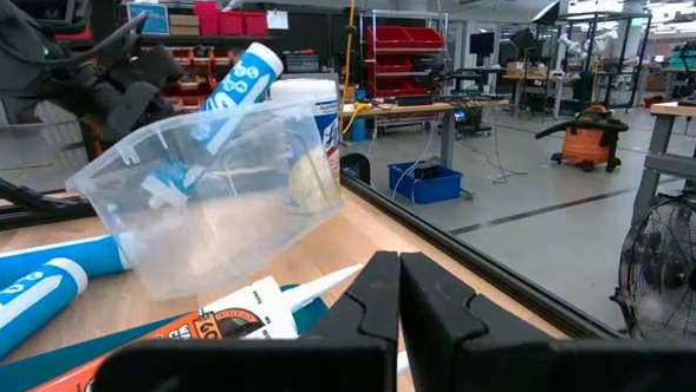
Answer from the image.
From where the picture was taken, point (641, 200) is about 2102 millimeters away.
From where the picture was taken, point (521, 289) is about 398 millimeters away.
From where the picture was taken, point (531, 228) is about 2396 millimeters away.
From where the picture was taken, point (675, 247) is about 1321 millimeters away.
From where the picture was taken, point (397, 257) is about 95 millimeters away.
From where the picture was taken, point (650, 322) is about 1274 millimeters away.
